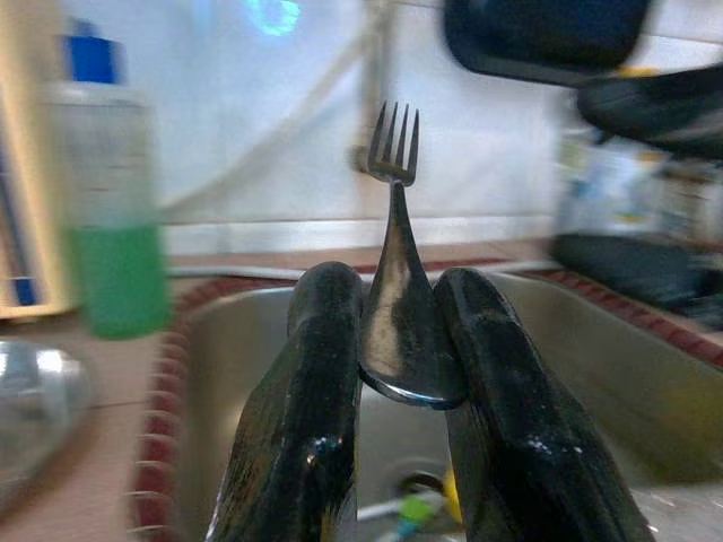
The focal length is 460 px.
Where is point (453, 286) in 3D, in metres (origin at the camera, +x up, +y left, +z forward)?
(-0.003, -0.018, 0.090)

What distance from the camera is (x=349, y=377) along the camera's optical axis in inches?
2.63

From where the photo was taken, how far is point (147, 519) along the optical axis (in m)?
0.188

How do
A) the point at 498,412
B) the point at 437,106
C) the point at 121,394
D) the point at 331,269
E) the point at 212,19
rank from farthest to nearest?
1. the point at 437,106
2. the point at 212,19
3. the point at 121,394
4. the point at 331,269
5. the point at 498,412

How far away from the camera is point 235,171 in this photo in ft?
1.589

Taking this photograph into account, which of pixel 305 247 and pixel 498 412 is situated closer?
pixel 498 412

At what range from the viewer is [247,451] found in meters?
0.060

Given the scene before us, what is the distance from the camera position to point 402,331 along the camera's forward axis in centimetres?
8.4

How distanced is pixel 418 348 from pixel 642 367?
16.21 inches

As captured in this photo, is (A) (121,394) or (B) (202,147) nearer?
(A) (121,394)

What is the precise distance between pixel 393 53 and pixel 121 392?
1.388 feet

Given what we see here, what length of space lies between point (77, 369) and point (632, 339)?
1.436 feet

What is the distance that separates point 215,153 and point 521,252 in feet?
1.246

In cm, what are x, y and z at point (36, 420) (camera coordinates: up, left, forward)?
(-7.6, 16.4, 22.7)

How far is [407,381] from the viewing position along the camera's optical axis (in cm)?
7.2

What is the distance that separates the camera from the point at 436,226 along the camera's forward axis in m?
0.584

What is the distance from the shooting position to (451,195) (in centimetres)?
57.8
